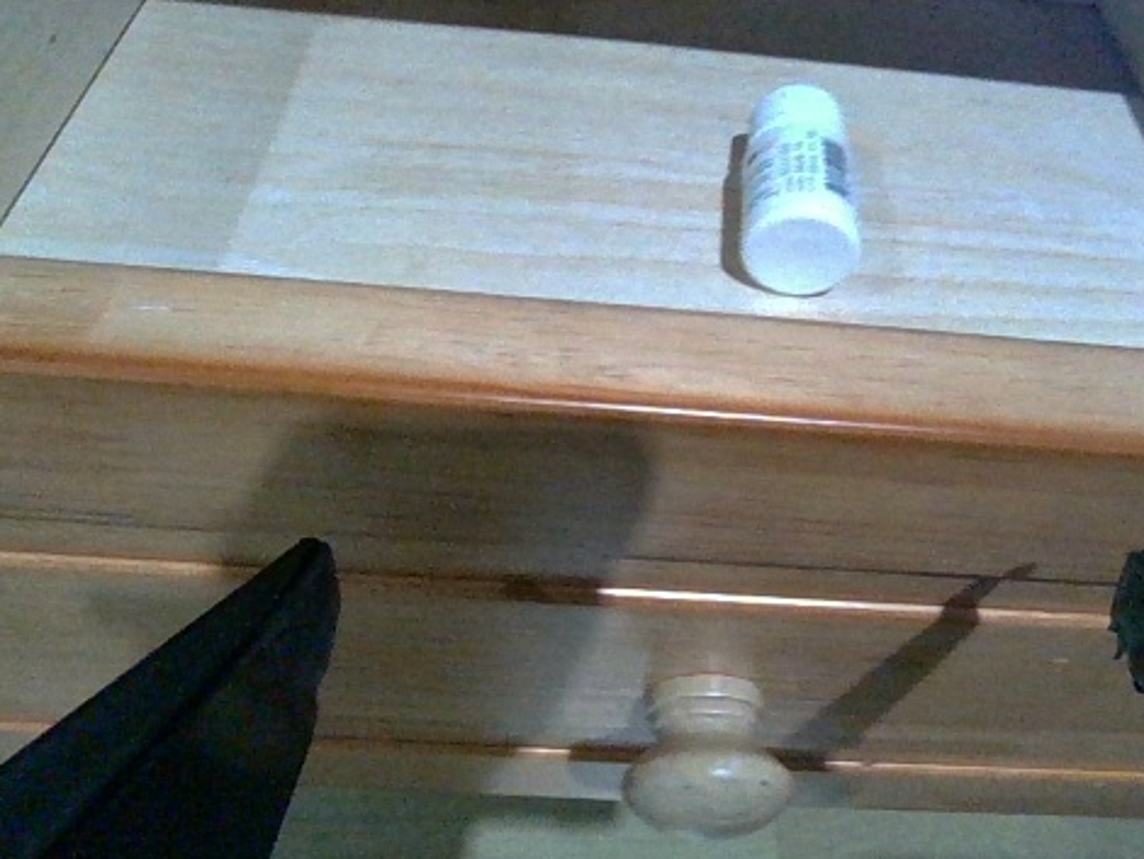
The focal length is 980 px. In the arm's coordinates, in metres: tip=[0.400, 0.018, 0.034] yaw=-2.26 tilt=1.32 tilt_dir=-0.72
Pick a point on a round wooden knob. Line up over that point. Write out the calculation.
Round wooden knob: pixel (709, 750)
Going straight down, the gripper lands at: (652, 792)
Gap right in the image ≈ 0.008 m
Gap up in the image ≈ 0.004 m
Image right, in the arm's axes = (cos(yaw), sin(yaw)) = (cos(-2.26), sin(-2.26)) = (-0.636, -0.772)
Image up, in the arm's axes = (-sin(yaw), cos(yaw)) = (0.772, -0.636)
Move = gap right × image right + gap up × image up = 0.008 × (-0.636, -0.772) + 0.004 × (0.772, -0.636) = (-0.002, -0.009) m
Target = tip + move = (0.400, 0.018) + (-0.002, -0.009) = (0.398, 0.009) m
Length of the move = √((-0.002)² + (-0.009)²) = 0.009 m
Lined up before moving (within 0.02 m)? 0.009 < 0.02, so yes
